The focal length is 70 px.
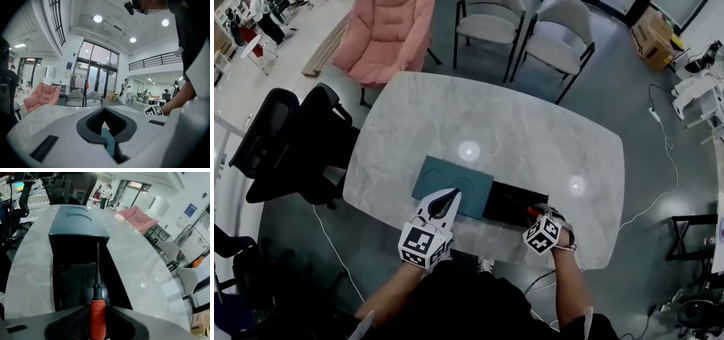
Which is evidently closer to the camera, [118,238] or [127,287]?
[127,287]

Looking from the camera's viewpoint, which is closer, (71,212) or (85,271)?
(85,271)

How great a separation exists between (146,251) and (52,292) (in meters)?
0.45

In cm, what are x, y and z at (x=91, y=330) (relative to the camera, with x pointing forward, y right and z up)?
(6.8, -1.6, -9.8)

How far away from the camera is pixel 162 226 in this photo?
2.53m

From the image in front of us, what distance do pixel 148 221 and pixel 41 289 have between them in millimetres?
1605

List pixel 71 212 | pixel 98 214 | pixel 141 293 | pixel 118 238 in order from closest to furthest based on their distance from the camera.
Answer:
pixel 141 293 → pixel 71 212 → pixel 118 238 → pixel 98 214

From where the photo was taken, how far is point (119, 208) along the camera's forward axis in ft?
15.16

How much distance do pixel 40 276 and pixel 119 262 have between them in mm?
239

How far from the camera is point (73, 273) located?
0.569 feet

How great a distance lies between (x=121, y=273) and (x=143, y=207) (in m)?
3.76

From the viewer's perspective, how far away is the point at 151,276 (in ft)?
0.90

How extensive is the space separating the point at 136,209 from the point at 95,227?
1610mm

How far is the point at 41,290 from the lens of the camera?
118 millimetres

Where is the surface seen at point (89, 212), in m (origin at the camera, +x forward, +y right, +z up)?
(0.287, -0.059, 0.183)

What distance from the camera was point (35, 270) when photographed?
5.51 inches

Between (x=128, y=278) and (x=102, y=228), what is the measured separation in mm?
171

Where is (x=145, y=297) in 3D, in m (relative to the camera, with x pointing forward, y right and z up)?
(0.199, 0.132, -0.127)

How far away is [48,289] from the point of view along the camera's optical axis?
0.13 metres

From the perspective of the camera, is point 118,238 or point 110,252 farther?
point 118,238

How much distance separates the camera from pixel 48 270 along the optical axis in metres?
0.15

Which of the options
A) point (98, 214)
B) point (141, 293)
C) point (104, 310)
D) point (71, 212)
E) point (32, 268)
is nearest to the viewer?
point (104, 310)

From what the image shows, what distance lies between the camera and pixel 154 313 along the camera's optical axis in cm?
17.1
